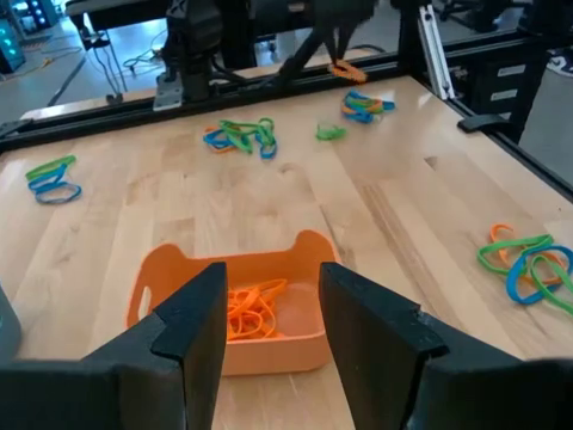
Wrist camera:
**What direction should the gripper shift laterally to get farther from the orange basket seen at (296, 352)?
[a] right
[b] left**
[b] left

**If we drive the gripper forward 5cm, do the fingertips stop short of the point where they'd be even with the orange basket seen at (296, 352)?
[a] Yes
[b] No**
[a] Yes

